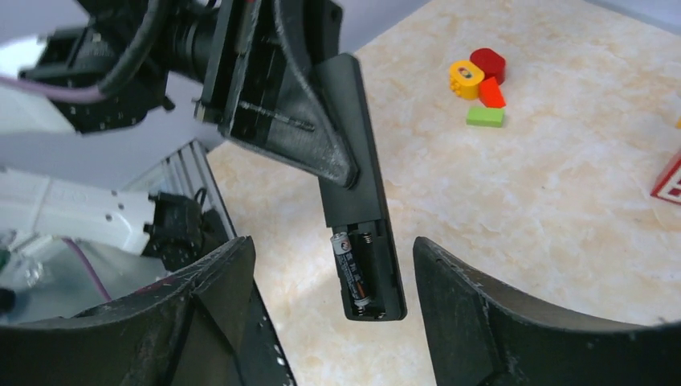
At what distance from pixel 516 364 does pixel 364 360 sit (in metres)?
0.389

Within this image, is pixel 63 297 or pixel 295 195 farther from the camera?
pixel 63 297

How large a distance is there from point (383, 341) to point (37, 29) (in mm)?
653

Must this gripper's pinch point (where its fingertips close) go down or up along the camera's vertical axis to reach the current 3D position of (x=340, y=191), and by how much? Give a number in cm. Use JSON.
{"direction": "up", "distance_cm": 2.2}

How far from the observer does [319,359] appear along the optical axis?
43.2 centimetres

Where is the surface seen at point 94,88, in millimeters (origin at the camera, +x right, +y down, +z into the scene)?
(-175, -76, 243)

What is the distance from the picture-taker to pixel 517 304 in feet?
0.254

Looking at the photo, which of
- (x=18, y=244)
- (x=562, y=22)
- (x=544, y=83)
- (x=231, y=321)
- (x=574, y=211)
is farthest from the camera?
(x=18, y=244)

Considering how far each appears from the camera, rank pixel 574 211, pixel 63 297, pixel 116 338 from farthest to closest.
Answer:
pixel 63 297, pixel 574 211, pixel 116 338

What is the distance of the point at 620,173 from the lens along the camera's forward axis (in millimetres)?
422

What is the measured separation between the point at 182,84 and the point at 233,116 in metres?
0.540

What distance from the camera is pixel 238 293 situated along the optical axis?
124 mm

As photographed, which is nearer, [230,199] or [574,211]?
[574,211]

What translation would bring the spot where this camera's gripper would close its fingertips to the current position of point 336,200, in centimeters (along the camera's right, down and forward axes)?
(0.2, -1.7, 4.8)

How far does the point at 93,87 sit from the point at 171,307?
0.240 m

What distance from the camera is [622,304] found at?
35.6cm

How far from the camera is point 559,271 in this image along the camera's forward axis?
0.391m

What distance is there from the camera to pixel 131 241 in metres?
0.415

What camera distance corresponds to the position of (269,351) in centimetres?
45.7

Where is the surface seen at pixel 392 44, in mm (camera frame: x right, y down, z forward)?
(102, -298, 685)

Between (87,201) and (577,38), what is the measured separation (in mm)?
731

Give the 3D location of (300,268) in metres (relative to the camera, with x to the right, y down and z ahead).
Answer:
(-0.058, 0.106, 0.505)

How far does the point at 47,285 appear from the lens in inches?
26.12

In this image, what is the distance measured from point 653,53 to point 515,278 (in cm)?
39.3

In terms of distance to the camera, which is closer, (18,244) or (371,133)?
(371,133)

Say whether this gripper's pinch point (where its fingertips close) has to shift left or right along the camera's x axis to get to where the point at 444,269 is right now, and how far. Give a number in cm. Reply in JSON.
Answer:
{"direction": "right", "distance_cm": 3.5}

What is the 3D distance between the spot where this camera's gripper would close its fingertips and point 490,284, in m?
0.072
